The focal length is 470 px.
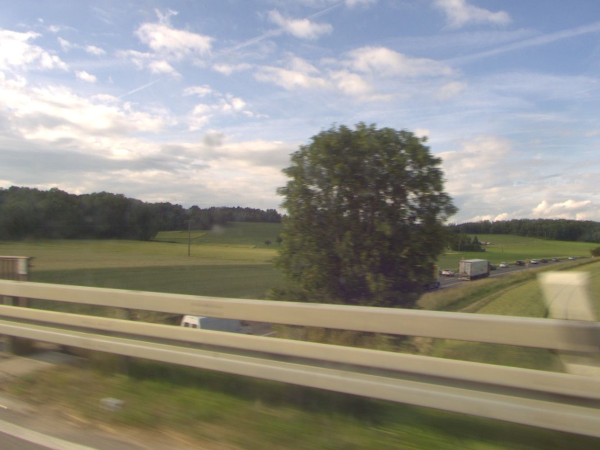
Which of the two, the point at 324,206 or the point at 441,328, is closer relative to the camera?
the point at 324,206

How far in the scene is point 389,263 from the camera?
23.6 m

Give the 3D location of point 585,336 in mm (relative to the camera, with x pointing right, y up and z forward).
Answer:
(20743, -7745, 32785)

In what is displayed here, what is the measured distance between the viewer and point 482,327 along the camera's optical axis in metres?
38.8

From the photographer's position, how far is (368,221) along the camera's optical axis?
28709 millimetres

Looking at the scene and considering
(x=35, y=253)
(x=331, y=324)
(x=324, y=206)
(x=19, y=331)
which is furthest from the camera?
(x=324, y=206)

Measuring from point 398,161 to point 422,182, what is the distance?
160 cm

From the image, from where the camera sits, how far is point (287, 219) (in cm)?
2689

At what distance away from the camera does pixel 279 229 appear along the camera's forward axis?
2487cm

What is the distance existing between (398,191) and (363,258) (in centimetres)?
413

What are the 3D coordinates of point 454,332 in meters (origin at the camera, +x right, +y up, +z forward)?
(12.30, -8.23, 36.48)

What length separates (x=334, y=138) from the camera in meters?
23.6

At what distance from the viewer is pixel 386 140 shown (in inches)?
959

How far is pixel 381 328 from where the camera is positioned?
21.3m

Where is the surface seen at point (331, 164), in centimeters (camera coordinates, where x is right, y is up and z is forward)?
(169, 301, 2444)

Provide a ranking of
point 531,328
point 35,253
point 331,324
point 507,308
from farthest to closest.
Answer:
point 507,308 → point 531,328 → point 331,324 → point 35,253

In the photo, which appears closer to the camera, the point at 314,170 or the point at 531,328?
the point at 314,170

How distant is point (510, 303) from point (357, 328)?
36264 mm

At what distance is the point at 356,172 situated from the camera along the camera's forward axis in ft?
85.0

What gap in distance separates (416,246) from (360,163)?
4.98 m

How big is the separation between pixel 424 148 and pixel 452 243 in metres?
5.37

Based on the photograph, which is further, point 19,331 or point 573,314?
point 573,314

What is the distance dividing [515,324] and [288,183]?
2572 centimetres
